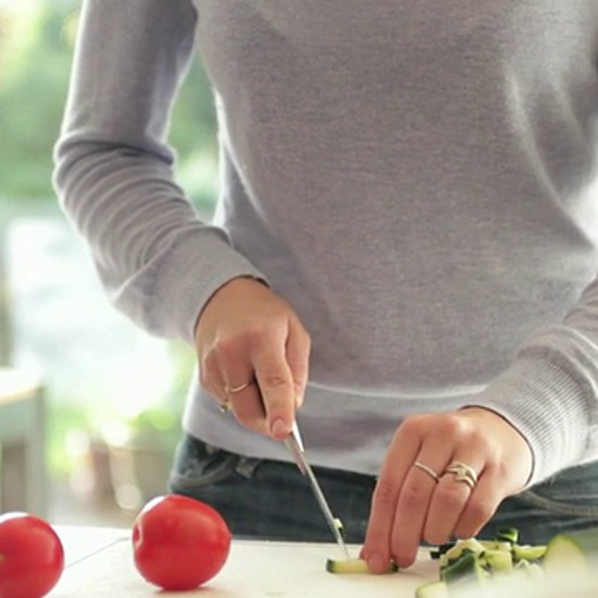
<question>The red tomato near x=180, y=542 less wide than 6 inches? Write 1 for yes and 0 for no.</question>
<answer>1</answer>
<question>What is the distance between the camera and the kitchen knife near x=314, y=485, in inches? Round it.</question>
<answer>72 inches</answer>
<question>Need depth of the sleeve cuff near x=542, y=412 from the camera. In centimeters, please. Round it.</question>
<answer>173 centimeters</answer>
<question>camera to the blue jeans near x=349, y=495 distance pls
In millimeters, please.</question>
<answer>1970 millimeters</answer>
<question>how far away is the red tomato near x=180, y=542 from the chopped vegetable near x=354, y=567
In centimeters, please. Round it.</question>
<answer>13 centimeters</answer>
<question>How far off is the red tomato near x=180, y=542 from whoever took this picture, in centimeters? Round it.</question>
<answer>169 centimeters</answer>
